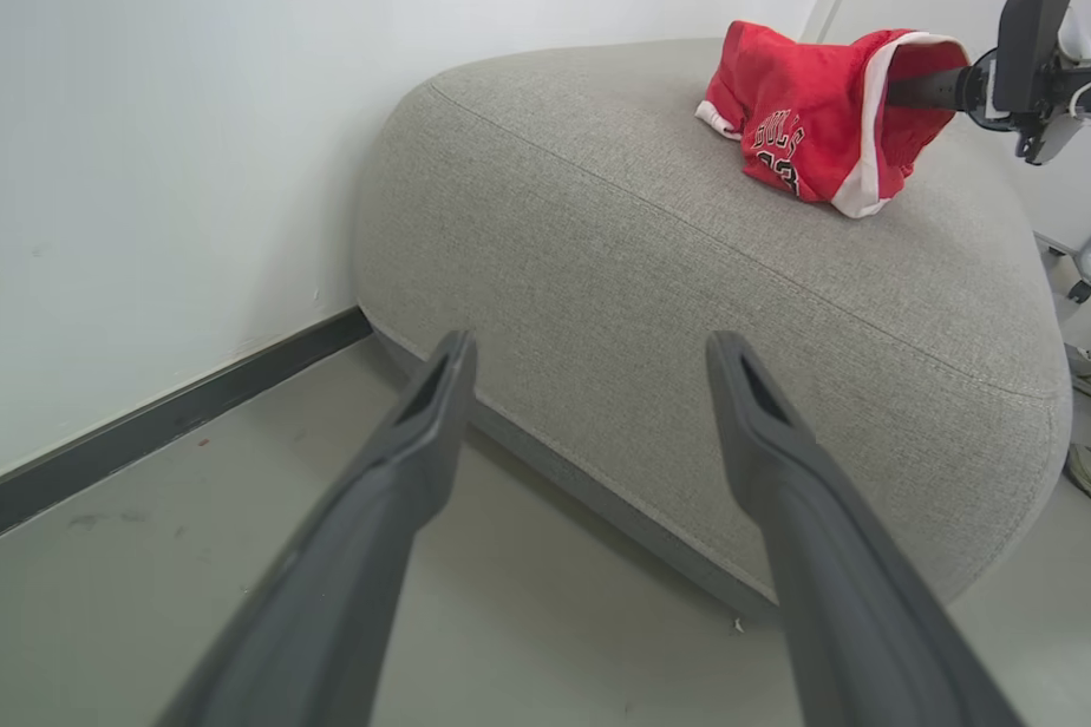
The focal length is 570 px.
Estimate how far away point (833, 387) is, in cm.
35.0
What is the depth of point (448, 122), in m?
0.425
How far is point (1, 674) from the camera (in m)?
0.341
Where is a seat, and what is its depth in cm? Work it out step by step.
Location: (661, 233)
Edge pixels: (432, 78), (1045, 507)
Size in the image = √((1045 - 432)² + (507 - 78)²) = 748 px
True size ≈ 52.1 cm
Depth = focal length × true size / size in the image = 570 × 52.1 / 748 = 39.7 cm
